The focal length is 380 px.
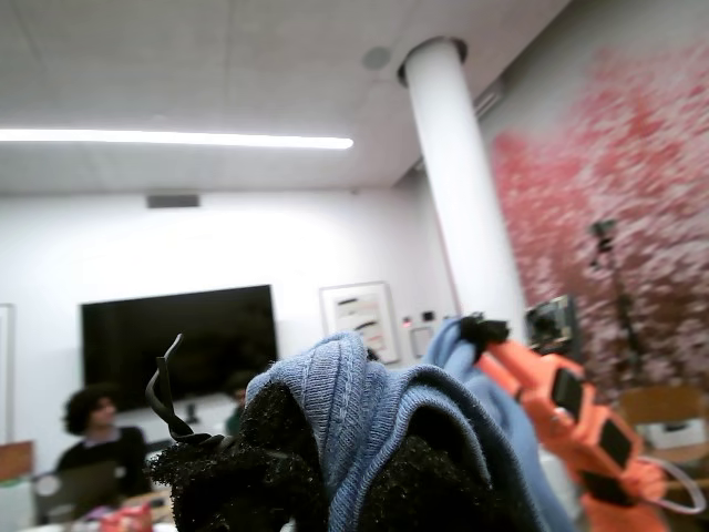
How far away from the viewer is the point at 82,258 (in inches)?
110.88
